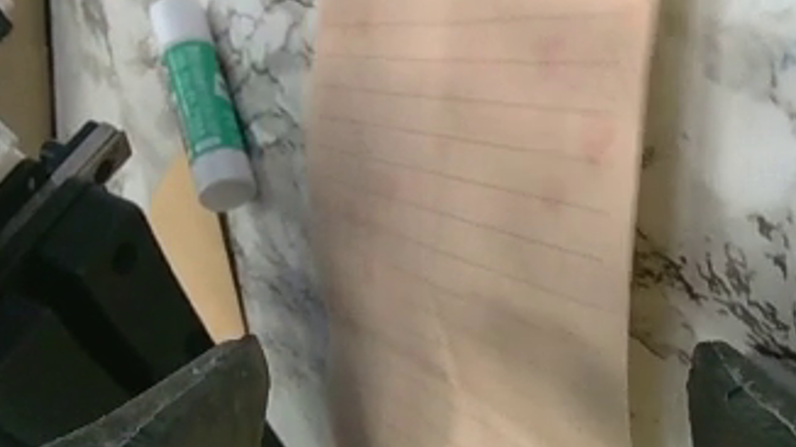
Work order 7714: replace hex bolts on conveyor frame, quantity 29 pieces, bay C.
Query: Find the distance between the glue stick at pixel (199, 98) and the camera. I need it in inches.
Result: 12.7
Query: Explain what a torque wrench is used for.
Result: A torque wrench is used to tighten a fastener to a specific torque.
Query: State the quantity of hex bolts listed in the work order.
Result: The work order lists 29 pieces.
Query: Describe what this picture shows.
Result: A sheet of lined paper lies on a marble-patterned surface beside a green and white tube, with a black object at the left and dark gripper fingers at the bottom edge.
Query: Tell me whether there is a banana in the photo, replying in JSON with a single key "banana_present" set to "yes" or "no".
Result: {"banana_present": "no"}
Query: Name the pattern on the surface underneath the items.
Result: Grey and white marble veining
